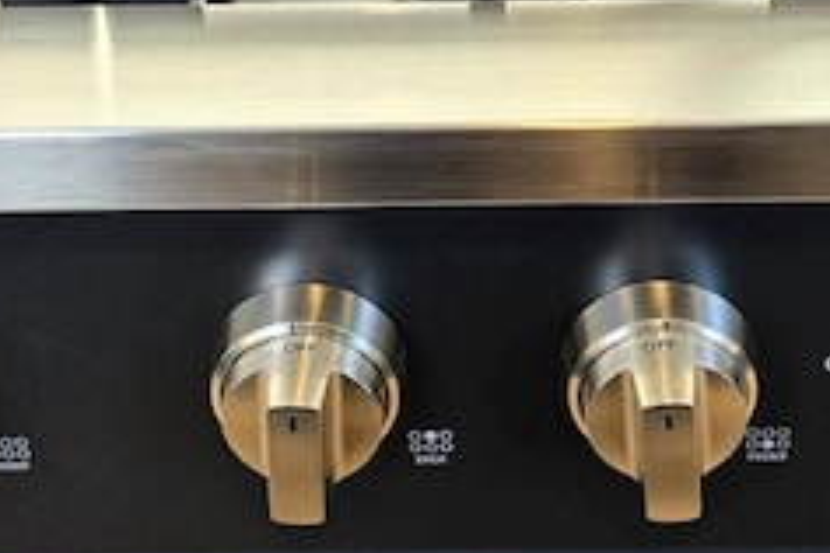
Prompt: How wide should I open the fingers to get around the silver control knob at (x=663, y=386)? I need it in mm.
Response: 64 mm

Prompt: Give me the depth of the silver control knob at (x=663, y=386). I need it in mm.
Response: 995 mm

